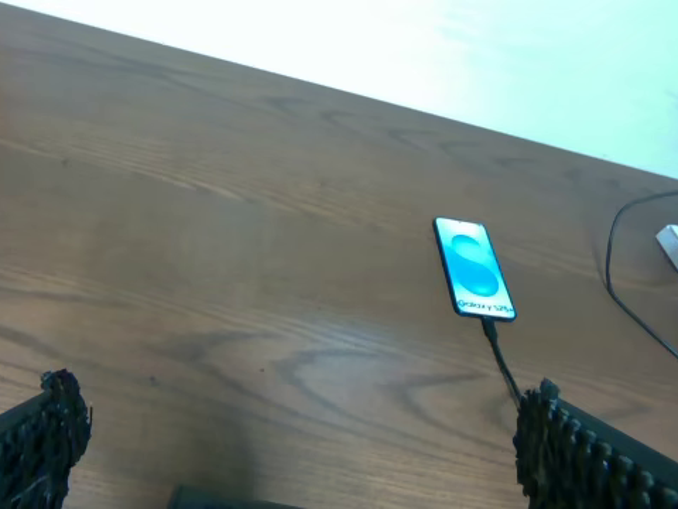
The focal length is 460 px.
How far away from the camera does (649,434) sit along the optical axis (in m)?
0.49

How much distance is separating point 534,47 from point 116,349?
0.77 metres

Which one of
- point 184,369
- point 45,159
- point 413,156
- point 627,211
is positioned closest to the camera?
point 184,369

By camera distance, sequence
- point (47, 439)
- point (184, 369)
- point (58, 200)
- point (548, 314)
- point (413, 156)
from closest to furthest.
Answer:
1. point (47, 439)
2. point (184, 369)
3. point (58, 200)
4. point (548, 314)
5. point (413, 156)

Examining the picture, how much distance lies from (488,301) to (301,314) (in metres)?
0.23

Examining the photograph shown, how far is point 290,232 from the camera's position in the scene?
0.54 meters

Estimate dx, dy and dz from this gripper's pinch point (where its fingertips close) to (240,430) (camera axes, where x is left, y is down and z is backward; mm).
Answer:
(73, 111, -278)

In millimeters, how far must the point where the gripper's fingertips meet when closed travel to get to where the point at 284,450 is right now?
308

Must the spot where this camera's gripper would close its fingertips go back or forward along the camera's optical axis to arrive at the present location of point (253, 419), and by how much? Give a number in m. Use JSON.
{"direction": "forward", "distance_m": 0.287}

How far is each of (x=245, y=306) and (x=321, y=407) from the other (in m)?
0.12

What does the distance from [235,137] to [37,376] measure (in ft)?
1.33

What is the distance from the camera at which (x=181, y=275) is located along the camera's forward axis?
458 millimetres

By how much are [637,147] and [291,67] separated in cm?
66.6

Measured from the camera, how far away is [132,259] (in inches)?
17.83

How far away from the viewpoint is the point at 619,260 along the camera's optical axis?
69.6 cm

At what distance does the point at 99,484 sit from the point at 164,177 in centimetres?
35.0

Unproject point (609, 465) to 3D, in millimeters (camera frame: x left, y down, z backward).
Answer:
(-41, 32, -74)

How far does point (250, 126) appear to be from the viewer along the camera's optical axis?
2.200ft

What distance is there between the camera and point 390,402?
43.2 cm

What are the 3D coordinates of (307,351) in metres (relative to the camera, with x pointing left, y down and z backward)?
(0.032, 0.093, -0.442)

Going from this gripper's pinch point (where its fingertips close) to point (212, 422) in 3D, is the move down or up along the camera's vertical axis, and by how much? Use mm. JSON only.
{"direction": "down", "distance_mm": 104}

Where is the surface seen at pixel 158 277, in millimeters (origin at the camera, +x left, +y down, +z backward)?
(182, 23, -448)

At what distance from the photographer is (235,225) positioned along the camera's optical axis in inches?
20.71

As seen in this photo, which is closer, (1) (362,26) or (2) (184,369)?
(2) (184,369)

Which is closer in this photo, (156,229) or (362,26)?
(156,229)

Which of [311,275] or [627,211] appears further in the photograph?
[627,211]

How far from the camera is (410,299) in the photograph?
0.53 m
